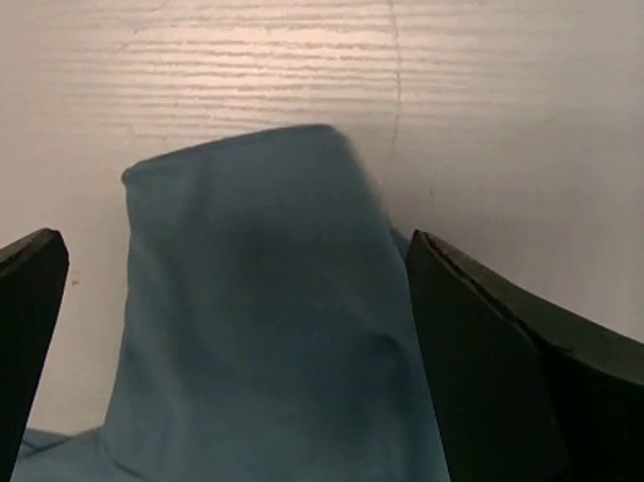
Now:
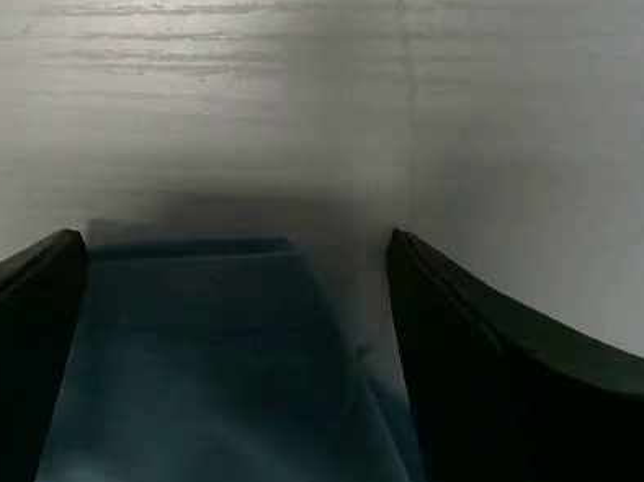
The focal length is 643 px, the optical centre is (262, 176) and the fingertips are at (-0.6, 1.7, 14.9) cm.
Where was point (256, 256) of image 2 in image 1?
[300, 139]
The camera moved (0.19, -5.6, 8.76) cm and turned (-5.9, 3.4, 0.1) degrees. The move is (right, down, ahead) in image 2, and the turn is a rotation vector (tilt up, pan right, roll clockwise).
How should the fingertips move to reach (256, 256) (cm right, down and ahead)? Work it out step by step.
In image 1: (300, 139)
Lens distortion: small
Corrected for the turn = (300, 139) rotated by (5.9, -3.4, -0.1) degrees = (262, 72)
Parallax in y = 72 - 256 = -184 px
Pixels from centre = 72 - 176 = -104 px
Depth = (focal length * move down - pixels from centre * move ahead) / parallax = (643 * (-5.6) - (-104) * 8.76) / (-184) = (-3600.8 - (-911.04)) / (-184) = -2689.76 / (-184) = 14.6 cm
Right of the camera = (x - centre x) * depth / focal length = (256 - 262) * 14.6 / 643 = -0.1 cm
Down from the camera = (y - centre y) * depth / focal length = (256 - 176) * 14.6 / 643 = 1.8 cm
From the fingertips = (right, down, depth) - fingertips = (-0.1, 1.8, 14.6) - (-0.6, 1.7, 14.9) = (0.5, 0.1, -0.3) cm
If I closed now, would that point be between the fingertips? yes
